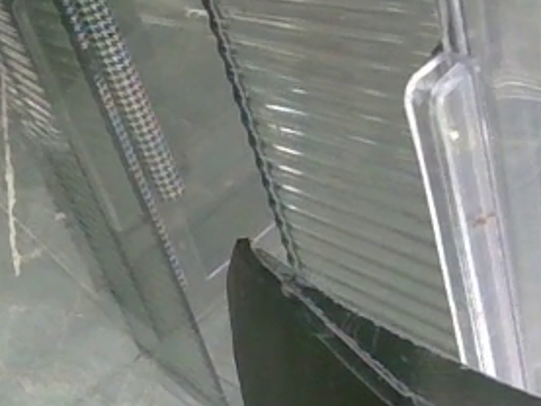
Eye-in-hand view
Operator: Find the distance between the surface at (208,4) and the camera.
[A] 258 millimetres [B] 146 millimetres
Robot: B
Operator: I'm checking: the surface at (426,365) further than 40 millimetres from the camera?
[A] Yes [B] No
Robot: A
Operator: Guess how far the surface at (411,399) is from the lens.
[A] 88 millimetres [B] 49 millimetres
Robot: A
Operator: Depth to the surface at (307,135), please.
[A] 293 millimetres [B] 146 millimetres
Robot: B
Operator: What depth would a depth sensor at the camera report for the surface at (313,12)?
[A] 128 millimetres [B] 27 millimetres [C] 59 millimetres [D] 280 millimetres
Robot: A
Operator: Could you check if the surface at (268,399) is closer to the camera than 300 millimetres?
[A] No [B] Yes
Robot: B
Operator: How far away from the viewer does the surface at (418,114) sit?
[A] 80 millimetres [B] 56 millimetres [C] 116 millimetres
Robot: C
